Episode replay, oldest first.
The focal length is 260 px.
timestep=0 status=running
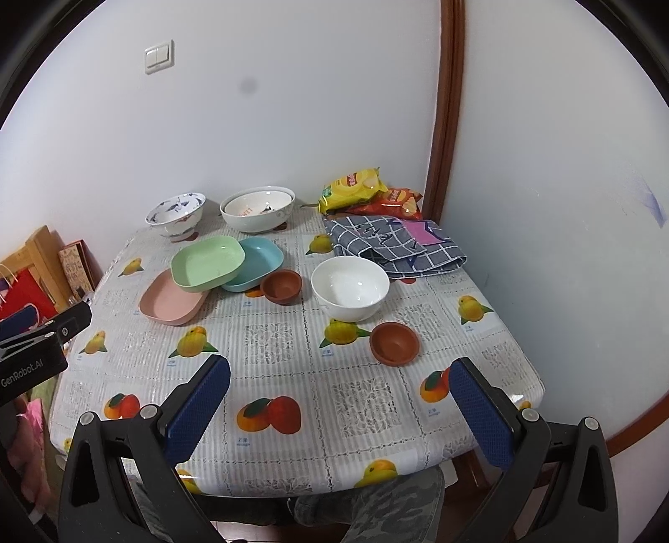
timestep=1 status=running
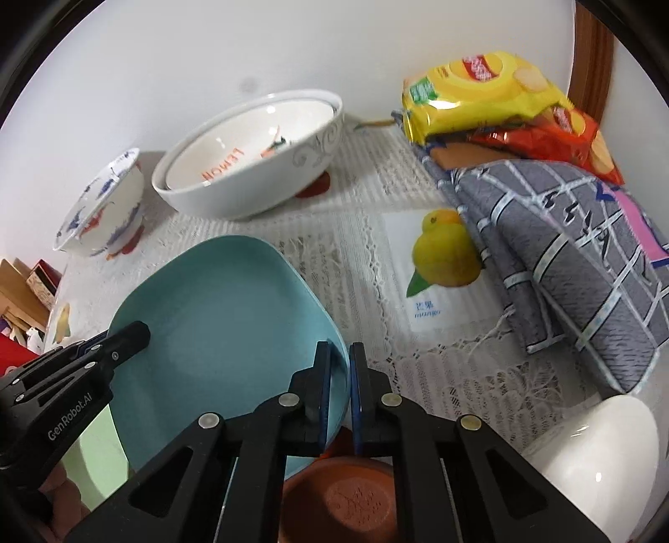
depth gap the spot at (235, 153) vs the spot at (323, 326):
133 mm.
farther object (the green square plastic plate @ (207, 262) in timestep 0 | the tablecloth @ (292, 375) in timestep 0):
The green square plastic plate.
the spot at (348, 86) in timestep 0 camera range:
541 mm.
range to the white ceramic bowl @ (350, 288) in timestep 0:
448 mm.
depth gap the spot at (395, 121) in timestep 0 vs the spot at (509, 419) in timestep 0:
565 mm.
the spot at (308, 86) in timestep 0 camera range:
522 mm.
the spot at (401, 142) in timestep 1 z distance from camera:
254 mm.
